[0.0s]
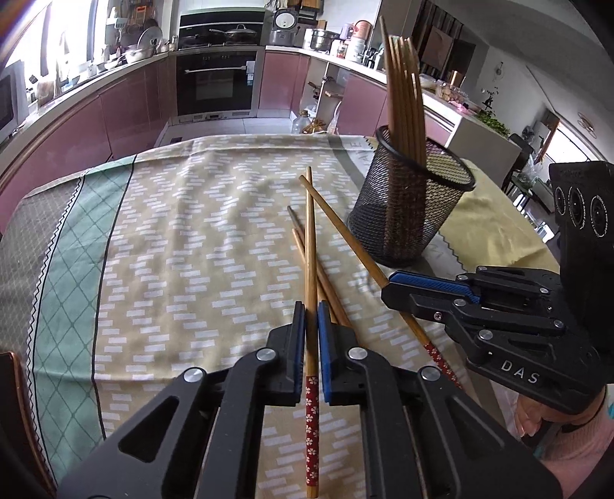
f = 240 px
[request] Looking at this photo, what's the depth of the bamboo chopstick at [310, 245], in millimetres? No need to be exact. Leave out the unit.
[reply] 151
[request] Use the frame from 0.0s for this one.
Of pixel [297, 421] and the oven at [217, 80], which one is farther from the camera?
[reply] oven at [217, 80]
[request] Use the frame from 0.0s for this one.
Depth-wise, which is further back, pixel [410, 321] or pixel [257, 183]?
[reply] pixel [257, 183]
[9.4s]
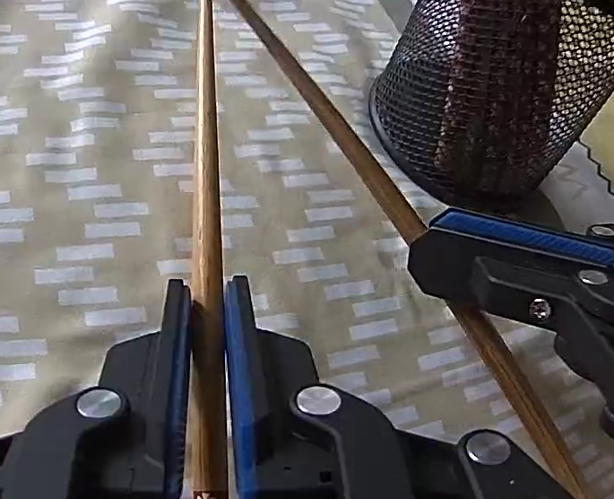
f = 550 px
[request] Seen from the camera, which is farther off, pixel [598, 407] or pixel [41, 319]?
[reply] pixel [598, 407]
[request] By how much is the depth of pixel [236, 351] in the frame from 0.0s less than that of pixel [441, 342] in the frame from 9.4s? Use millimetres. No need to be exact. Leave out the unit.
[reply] 34
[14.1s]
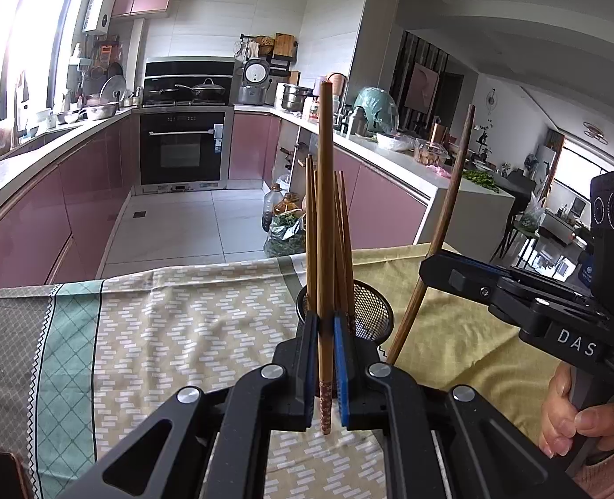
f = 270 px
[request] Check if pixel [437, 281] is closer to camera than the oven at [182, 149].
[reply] Yes.
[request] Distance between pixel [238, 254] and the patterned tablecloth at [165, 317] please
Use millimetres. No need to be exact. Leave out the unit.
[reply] 1392
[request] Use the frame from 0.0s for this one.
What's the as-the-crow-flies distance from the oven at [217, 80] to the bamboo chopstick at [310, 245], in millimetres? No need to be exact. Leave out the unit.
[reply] 2347
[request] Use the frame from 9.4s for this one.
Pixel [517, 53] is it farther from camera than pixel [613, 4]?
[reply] Yes.
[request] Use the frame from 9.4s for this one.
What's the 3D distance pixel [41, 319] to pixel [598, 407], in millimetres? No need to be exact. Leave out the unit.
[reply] 182
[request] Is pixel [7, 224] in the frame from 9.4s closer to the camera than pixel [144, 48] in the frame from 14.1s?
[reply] Yes.
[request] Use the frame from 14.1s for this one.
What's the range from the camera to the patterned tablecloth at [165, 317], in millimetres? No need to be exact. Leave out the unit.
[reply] 298
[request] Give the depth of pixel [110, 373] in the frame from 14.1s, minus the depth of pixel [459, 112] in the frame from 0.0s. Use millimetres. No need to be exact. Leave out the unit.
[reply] -385
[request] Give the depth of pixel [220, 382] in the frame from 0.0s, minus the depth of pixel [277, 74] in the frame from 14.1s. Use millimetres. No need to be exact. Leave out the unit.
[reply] -2334
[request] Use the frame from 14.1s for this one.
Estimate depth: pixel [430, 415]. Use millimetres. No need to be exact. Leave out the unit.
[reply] 64
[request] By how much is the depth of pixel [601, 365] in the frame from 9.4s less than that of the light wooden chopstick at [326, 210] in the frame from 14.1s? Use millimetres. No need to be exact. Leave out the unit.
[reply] 24
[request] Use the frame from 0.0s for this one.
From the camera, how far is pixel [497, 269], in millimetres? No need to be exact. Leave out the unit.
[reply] 132
